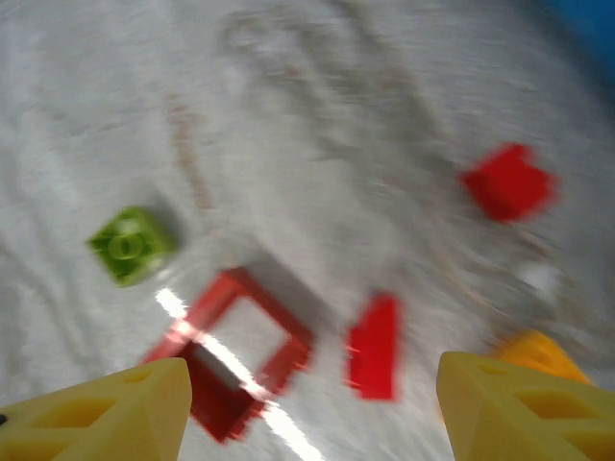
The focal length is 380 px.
Operator: Rotate the picture 90 degrees clockwise. Does the small red brick @ 507,180 end up below or above the red wedge?
(1) above
(2) below
Robot: (2) below
Operator: In a frame centered on the small red brick @ 507,180 with image x pointing right, is the x coordinate of the red wedge negative or positive?
(1) positive
(2) negative
Robot: (2) negative
